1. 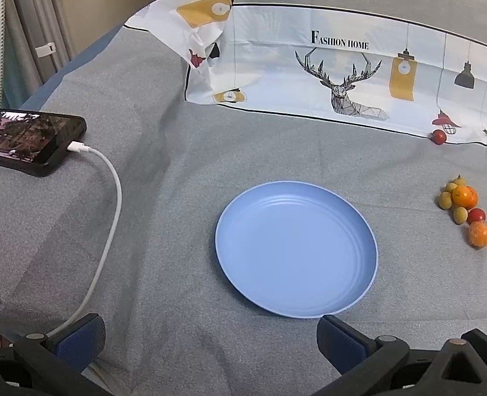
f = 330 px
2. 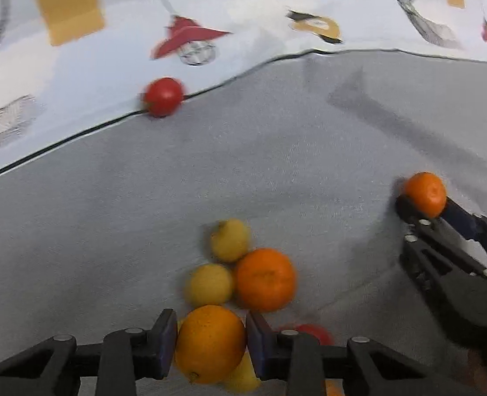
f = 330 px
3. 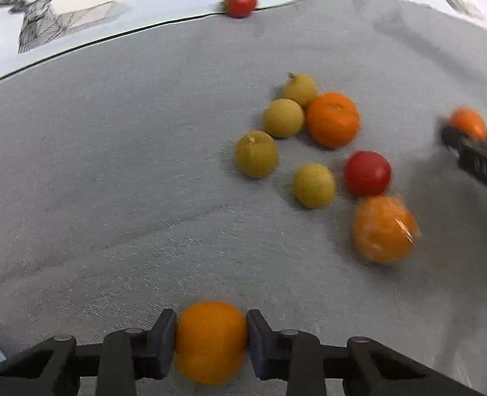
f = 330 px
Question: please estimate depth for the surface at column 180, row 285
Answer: It's 16.4 cm away.

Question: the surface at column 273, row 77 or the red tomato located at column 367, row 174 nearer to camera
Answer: It's the red tomato located at column 367, row 174.

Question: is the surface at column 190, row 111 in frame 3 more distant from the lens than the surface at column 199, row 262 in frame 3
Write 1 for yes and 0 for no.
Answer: 1

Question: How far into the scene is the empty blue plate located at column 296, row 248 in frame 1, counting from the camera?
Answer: Close to 38.8 cm.

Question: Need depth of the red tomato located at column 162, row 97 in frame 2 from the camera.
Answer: It's 23.1 cm away.

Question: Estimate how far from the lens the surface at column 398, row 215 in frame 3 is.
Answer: About 16.5 cm from the camera.

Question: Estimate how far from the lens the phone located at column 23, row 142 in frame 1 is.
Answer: I'd say 26.4 cm.

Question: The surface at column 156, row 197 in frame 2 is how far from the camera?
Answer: It's roughly 21.3 cm from the lens.

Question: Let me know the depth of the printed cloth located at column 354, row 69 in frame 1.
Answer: Somewhere near 65.6 cm.

